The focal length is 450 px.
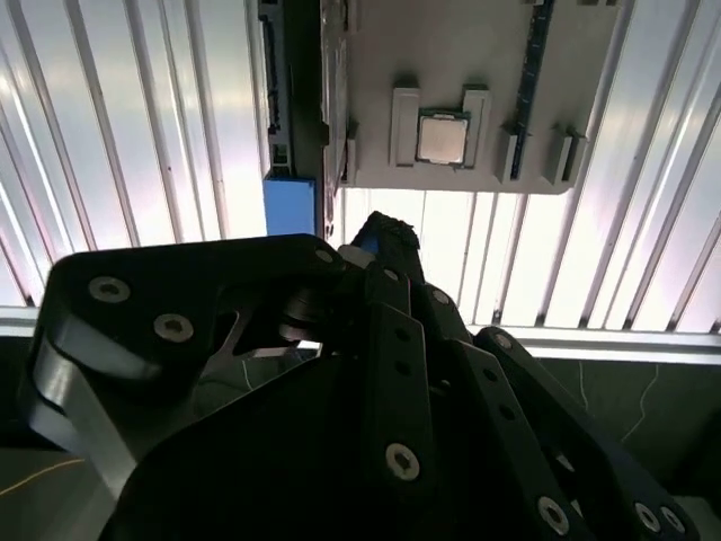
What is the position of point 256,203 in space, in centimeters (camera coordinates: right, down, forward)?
(-8.3, -5.3, 36.2)

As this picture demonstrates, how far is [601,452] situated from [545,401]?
0.054 ft

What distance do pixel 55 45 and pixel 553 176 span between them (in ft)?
1.175

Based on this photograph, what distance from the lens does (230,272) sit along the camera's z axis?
91mm

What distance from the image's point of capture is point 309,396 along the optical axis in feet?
0.254

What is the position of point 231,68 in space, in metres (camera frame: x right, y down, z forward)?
(-0.088, -0.140, 0.310)

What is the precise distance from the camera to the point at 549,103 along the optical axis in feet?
0.995

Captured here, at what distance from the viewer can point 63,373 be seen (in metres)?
0.070

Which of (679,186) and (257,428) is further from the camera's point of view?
(679,186)

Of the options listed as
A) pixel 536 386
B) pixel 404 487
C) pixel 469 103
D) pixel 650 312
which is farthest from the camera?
pixel 650 312

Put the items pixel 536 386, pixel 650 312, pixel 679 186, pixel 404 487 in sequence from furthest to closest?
1. pixel 650 312
2. pixel 679 186
3. pixel 536 386
4. pixel 404 487

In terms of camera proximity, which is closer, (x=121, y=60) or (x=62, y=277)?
(x=62, y=277)

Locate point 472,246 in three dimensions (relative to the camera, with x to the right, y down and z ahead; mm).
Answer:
(95, -19, 373)

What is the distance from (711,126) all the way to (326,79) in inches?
11.94

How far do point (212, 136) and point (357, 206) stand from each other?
12.2cm

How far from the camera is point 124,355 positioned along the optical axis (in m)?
0.066

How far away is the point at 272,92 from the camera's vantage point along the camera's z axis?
0.169 meters

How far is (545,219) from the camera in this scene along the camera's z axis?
35.8 cm

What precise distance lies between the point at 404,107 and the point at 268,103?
0.504ft

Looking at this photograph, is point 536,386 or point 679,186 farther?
point 679,186

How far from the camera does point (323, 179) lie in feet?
0.606

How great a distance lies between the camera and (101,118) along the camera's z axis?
0.332 m

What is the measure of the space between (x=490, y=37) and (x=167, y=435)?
0.987 ft
